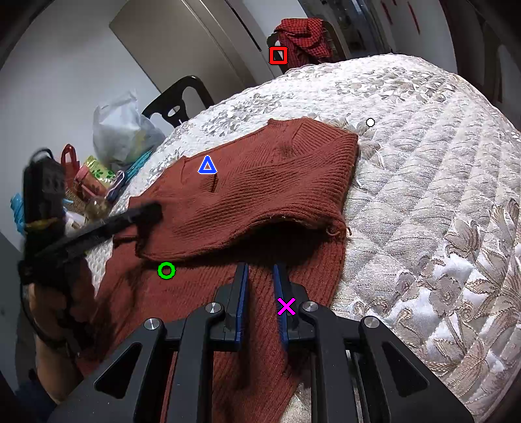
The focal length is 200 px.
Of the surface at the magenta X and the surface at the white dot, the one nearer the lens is the surface at the magenta X.
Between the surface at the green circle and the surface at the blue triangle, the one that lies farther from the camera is the surface at the blue triangle.
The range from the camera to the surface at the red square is 861 millimeters.
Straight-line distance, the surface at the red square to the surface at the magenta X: 1249 millimeters.
